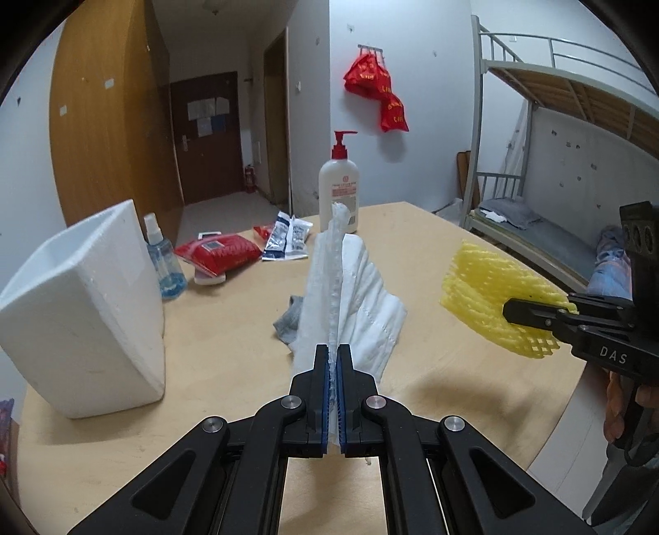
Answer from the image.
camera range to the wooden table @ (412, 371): 0.23 m
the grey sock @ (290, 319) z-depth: 0.27 m
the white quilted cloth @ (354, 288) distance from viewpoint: 0.14 m
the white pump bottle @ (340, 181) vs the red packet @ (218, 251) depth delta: 0.08 m
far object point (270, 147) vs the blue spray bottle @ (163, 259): point (270, 147)
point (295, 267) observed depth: 0.39 m
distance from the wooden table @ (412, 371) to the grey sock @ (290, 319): 0.14 m
